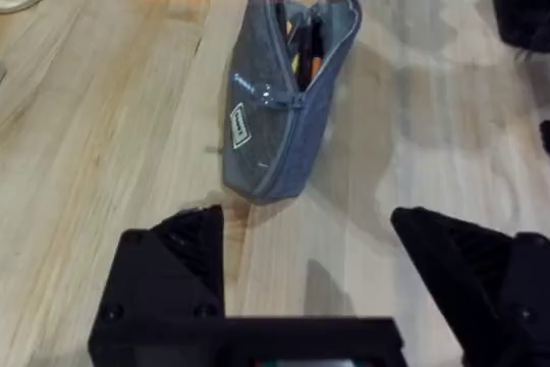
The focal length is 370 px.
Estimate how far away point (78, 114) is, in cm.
35.8
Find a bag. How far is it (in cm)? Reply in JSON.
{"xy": [276, 112], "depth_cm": 28.5}
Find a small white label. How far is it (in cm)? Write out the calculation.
Location: (238, 116)
Edge pixels: (238, 104), (242, 145)
Apparent size = sqrt((242 - 238)^2 + (145 - 104)^2) = 41 px
Real size ≈ 3.8 cm
Distance from the camera = focal length * real size / apparent size = 370 * 3.8 / 41 = 34.3 cm
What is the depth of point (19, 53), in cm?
37.9
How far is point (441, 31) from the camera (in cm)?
48.3
